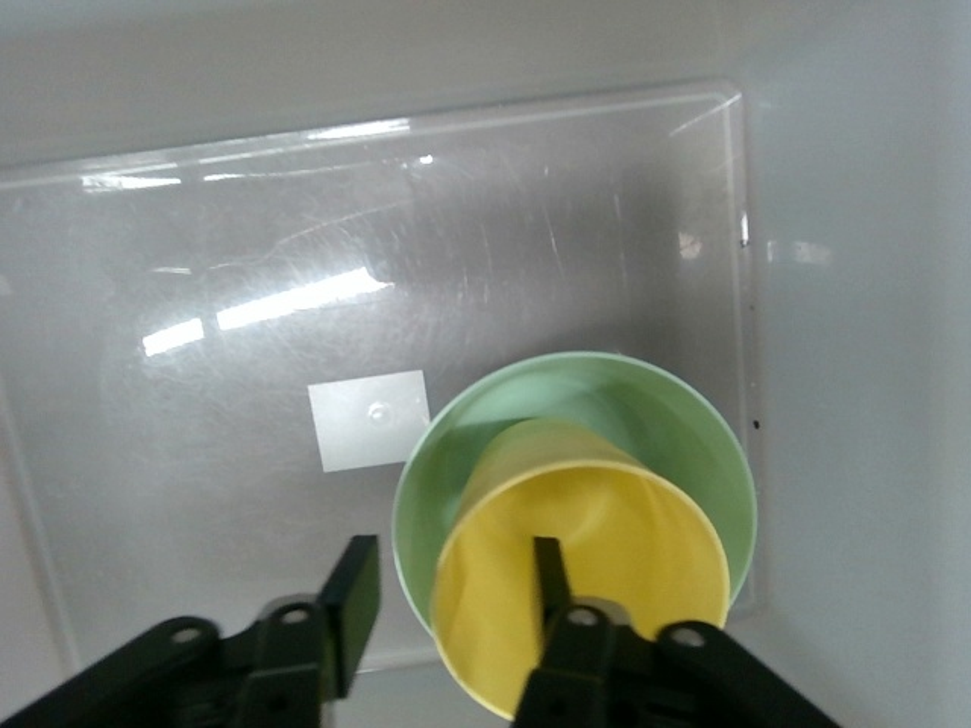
Question: Before grasping, in my camera's picture, do I need to go up or down to point straight at the pale mint-green bowl seen at (x=628, y=401)? Tell me briefly.
Answer: Move up in the image.

Question: Which way, and how far, should the hand shift sideways to be centered on the pale mint-green bowl seen at (x=628, y=401), in centimeters? Tell me briefly.
Answer: My estimate is 6.4 centimetres to the right.

Question: Teleop check — nudging the hand 10 centimetres forward, would it still be short of the pale mint-green bowl seen at (x=628, y=401)? Yes or no?
Answer: No

